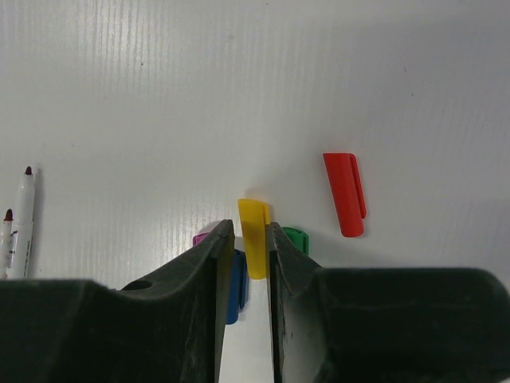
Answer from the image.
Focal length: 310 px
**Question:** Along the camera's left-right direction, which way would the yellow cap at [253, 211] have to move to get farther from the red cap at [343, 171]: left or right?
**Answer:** Left

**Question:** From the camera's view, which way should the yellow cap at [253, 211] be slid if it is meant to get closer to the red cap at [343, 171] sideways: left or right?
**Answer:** Right

